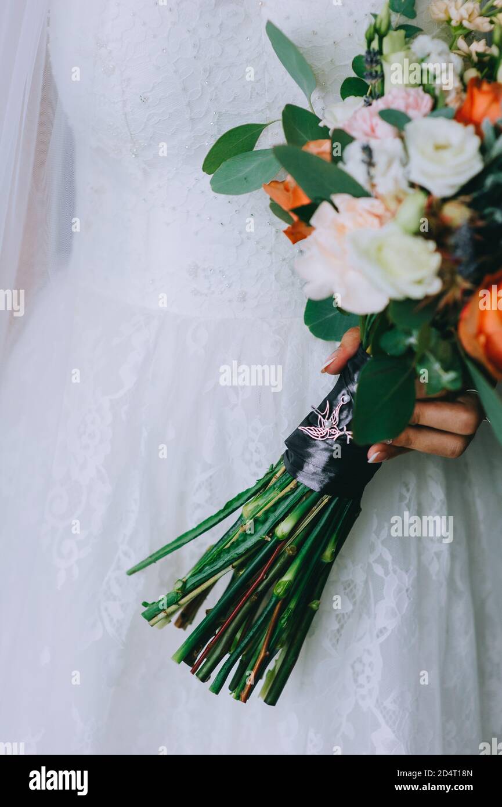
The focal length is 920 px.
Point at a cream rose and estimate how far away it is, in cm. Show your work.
Location: (334, 254)
Opposite edges: (341, 306), (343, 194)
Apparent span = √((343 − 341)² + (306 − 194)²) = 112 px
Physical span ≈ 6.8 cm
Depth = focal length × physical span ÷ apparent span = 920 × 6.8 ÷ 112 = 55.9 cm
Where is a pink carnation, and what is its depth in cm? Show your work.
Location: (390, 100)
Opposite edges: (348, 132), (428, 94)
Apparent span = √((428 − 348)² + (132 − 94)²) = 89 px
Physical span ≈ 5.5 cm
Depth = focal length × physical span ÷ apparent span = 920 × 5.5 ÷ 89 = 56.9 cm
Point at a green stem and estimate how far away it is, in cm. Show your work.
Location: (206, 523)
Opposite edges: (127, 573), (277, 463)
Apparent span = √((277 − 127)² + (573 − 463)²) = 186 px
Physical span ≈ 14.8 cm
Depth = focal length × physical span ÷ apparent span = 920 × 14.8 ÷ 186 = 73.2 cm
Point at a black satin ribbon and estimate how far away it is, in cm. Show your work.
Location: (322, 443)
Opposite edges: (324, 492), (359, 348)
Apparent span = √((359 − 324)² + (492 − 348)²) = 148 px
Physical span ≈ 11.2 cm
Depth = focal length × physical span ÷ apparent span = 920 × 11.2 ÷ 148 = 69.6 cm
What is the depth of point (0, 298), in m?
0.798
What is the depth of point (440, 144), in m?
0.544
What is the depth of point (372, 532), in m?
0.735
